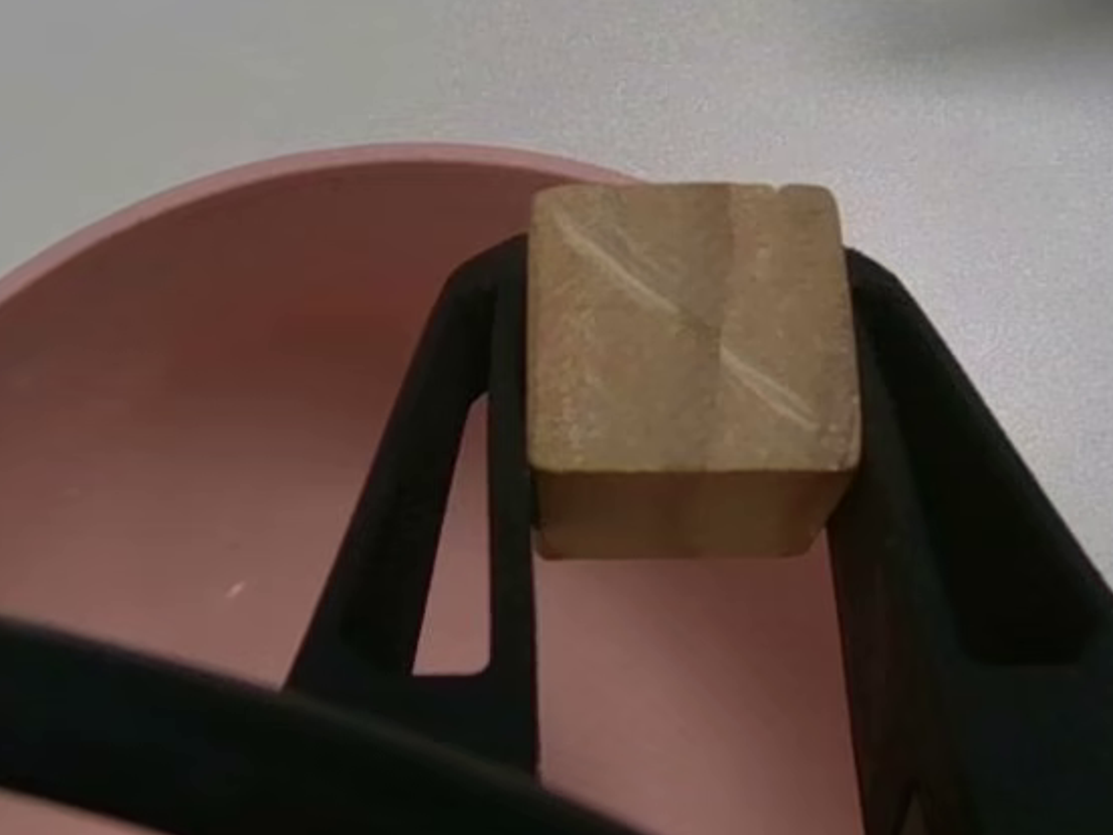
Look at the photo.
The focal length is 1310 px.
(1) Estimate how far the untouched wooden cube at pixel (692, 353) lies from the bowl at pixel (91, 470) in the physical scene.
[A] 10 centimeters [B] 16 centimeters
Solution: A
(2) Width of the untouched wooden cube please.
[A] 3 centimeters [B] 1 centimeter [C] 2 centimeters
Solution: A
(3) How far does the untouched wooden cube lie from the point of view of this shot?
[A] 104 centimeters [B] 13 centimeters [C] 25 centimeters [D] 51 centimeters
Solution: B
